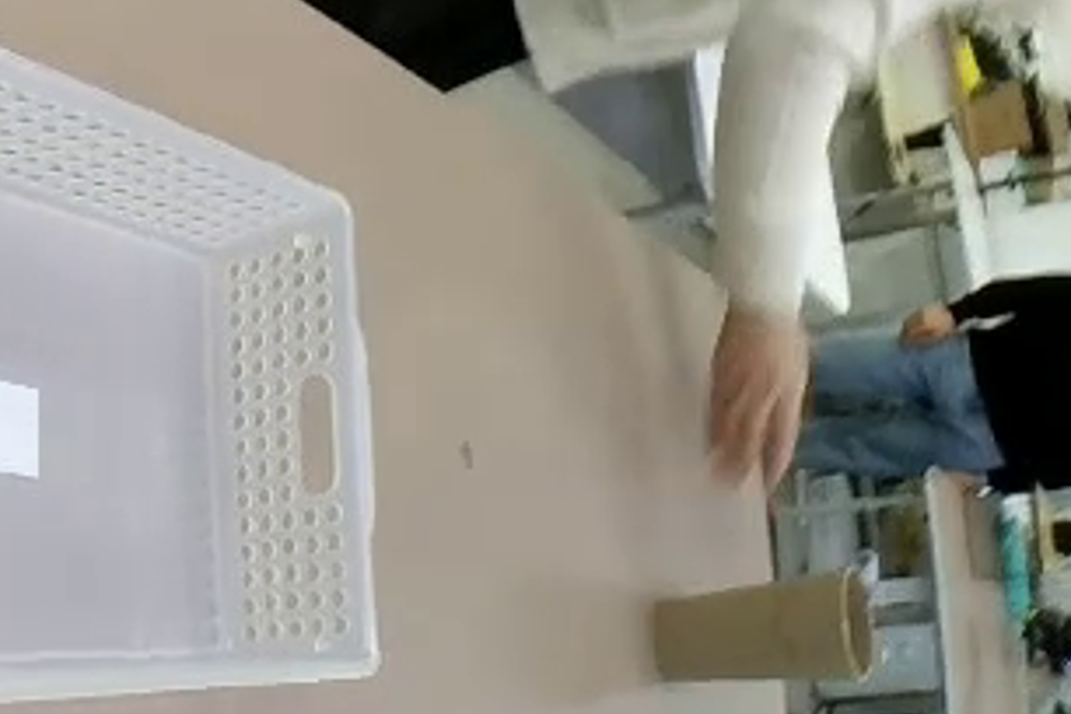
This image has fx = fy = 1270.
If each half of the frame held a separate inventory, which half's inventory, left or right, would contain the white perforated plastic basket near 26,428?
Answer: left
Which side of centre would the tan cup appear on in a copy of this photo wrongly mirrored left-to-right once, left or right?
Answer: left
